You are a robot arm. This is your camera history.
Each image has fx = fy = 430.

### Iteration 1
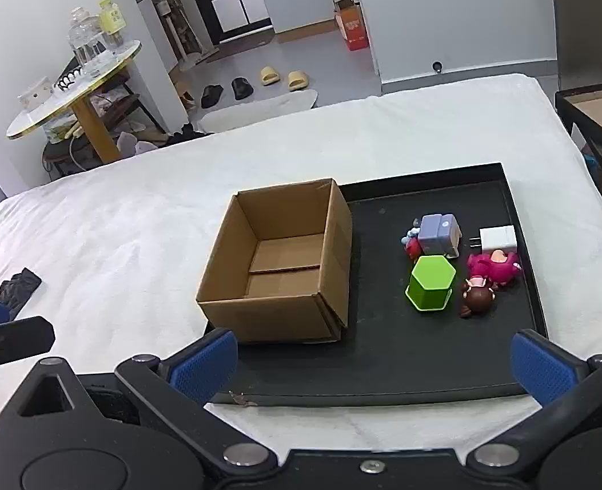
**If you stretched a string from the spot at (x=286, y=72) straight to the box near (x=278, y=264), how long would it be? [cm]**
207.8

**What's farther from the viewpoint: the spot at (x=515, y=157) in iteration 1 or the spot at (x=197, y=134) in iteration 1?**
spot at (x=197, y=134) in iteration 1

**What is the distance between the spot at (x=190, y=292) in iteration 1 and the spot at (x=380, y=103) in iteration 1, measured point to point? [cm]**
56.2


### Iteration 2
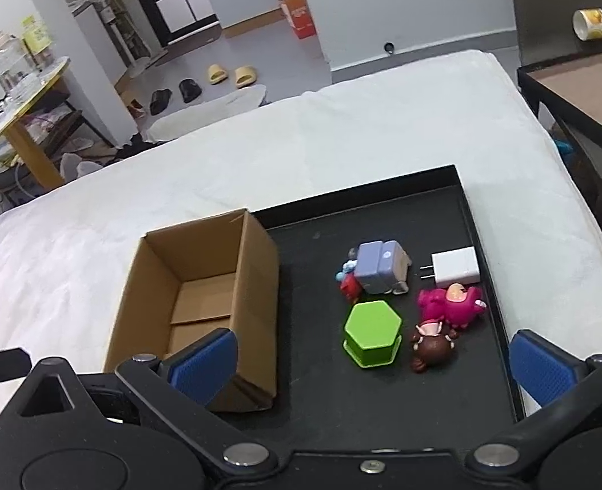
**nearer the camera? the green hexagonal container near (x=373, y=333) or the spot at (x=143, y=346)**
green hexagonal container near (x=373, y=333)

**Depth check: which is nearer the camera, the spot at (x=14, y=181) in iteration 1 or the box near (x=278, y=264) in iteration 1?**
box near (x=278, y=264) in iteration 1

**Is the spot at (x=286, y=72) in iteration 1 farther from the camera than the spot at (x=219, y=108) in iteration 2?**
Yes

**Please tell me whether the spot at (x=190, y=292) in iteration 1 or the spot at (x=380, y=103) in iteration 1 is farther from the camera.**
spot at (x=380, y=103) in iteration 1

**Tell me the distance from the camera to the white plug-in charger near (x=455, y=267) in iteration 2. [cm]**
41.6

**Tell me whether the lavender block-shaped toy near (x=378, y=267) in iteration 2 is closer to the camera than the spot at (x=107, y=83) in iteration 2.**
Yes

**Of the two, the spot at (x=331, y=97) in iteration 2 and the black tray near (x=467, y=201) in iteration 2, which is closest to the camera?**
black tray near (x=467, y=201) in iteration 2

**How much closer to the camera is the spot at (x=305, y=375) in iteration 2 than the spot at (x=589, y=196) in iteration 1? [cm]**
8.3

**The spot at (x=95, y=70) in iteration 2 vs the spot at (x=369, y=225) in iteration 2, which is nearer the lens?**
spot at (x=369, y=225) in iteration 2

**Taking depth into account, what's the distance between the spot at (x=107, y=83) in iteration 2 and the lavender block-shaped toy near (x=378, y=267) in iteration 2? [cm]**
204.0

